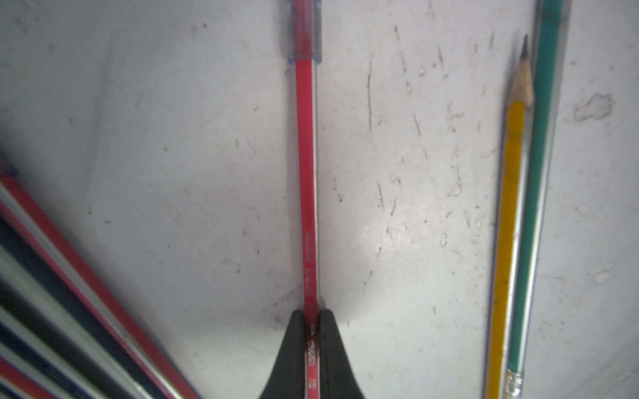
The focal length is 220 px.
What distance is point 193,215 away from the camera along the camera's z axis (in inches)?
3.29

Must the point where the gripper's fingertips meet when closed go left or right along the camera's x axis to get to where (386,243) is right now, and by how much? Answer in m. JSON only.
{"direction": "right", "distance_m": 0.029}

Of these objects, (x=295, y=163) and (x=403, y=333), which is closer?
(x=295, y=163)

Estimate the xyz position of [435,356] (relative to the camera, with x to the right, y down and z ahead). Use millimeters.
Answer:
(58, 71, 107)

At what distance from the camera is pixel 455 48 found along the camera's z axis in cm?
7.4

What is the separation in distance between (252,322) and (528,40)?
0.140 meters

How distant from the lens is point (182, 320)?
0.311 ft

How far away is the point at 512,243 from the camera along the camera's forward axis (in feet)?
0.295

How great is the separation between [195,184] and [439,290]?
0.107 meters

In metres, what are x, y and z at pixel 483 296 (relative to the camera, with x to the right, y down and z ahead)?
(0.075, 0.042, 0.099)

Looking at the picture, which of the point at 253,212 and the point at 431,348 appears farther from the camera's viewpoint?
the point at 431,348

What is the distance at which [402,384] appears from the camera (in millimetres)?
110

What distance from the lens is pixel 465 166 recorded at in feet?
0.276

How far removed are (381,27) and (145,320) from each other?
0.137 meters

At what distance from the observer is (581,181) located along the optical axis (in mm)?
88

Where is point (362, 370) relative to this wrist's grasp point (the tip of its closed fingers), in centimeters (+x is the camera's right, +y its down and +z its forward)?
(2.2, 2.7, 1.1)

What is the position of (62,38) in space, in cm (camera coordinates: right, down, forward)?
(-7.6, -4.5, 6.8)

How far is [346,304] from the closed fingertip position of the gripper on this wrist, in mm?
15

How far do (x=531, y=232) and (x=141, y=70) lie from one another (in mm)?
151

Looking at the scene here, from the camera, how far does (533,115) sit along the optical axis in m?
0.076

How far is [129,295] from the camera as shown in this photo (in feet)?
0.297

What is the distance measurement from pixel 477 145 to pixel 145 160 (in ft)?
0.388

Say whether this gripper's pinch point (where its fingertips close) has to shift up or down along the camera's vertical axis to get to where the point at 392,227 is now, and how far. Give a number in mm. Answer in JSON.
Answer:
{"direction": "up", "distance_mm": 39}

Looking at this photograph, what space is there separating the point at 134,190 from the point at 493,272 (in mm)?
145

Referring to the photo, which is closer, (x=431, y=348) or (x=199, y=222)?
(x=199, y=222)
